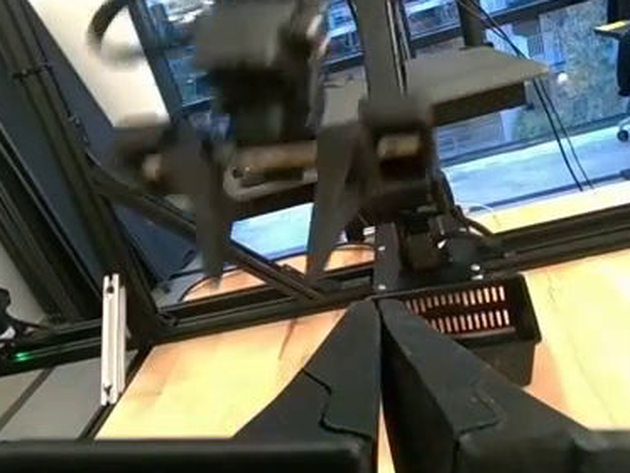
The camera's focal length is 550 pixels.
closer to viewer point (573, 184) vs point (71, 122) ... Point (71, 122).
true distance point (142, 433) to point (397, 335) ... 52.7 centimeters.
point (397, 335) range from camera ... 8.6 centimeters.
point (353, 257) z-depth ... 77.0 centimeters.
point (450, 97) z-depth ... 96.2 centimeters.
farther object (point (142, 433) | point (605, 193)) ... Point (605, 193).
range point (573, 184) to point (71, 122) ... 285.9 centimeters.
